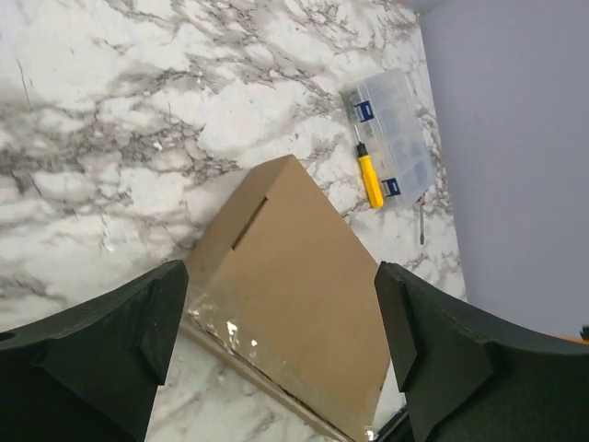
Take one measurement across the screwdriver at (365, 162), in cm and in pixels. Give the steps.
Actual size ~ 12.9 cm
Edge pixels: (354, 124), (378, 207)
Size in pixels = sqrt((378 - 354)**2 + (207 - 124)**2) = 86 px
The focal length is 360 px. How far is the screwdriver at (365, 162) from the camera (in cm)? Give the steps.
Distance from the camera = focal length * actual size / size in pixels = 360 * 12.9 / 86 = 54.0 cm
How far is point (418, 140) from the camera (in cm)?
59.3
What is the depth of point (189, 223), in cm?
33.5
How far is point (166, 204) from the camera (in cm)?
32.0
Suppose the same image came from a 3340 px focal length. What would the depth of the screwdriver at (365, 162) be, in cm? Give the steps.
Distance from the camera = focal length * actual size / size in pixels = 3340 * 12.9 / 86 = 501.0 cm
